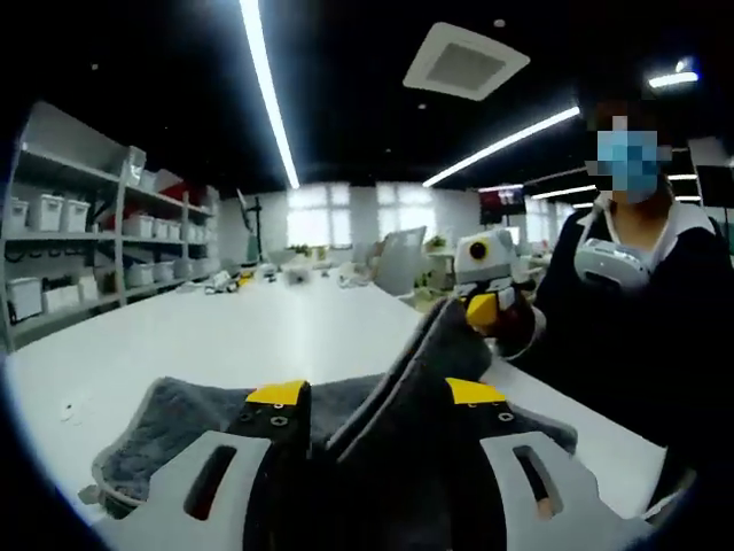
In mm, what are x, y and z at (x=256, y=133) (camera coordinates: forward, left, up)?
(2999, 1777, 2158)

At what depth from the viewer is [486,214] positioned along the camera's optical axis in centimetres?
275.5

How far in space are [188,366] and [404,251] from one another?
1153 mm

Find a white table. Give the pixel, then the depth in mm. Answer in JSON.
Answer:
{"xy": [229, 333], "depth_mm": 445}

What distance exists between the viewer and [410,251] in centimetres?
123.2

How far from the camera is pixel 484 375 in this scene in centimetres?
24.6

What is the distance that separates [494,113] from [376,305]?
3.642m

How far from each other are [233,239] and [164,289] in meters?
2.799

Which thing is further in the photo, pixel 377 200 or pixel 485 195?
pixel 377 200

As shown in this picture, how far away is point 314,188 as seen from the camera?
6.090m

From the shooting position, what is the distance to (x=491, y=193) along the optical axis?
265.8 cm

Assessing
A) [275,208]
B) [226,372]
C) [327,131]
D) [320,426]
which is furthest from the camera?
[275,208]

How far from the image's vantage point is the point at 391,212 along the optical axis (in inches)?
254.90

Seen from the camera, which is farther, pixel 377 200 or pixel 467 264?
pixel 377 200

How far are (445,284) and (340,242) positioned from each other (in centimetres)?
293.7

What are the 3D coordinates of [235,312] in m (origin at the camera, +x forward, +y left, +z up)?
(0.620, 0.393, -0.112)

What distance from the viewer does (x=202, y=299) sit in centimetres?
83.7

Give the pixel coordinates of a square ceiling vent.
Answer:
(465, 60)

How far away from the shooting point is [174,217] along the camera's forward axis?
3.051 meters
